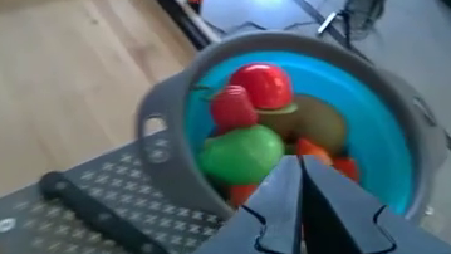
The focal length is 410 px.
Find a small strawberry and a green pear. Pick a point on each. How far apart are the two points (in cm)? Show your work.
Small strawberry: at (231, 110), depth ≈ 29.2 cm
Green pear: at (243, 154), depth ≈ 28.6 cm
Difference in the image plane ≈ 3.2 cm
Depth difference = 29.2 − 28.6 = 0.6 cm
Distance = √(difference in the image plane² + depth difference²) = √(3.2² + 0.6²) = 3.3 cm
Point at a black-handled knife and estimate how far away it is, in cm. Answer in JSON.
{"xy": [96, 214], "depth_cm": 28.7}
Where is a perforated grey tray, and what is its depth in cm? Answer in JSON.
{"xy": [37, 229], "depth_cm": 28.0}
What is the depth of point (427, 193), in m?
0.288
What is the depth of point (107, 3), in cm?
64.4
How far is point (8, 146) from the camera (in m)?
0.452
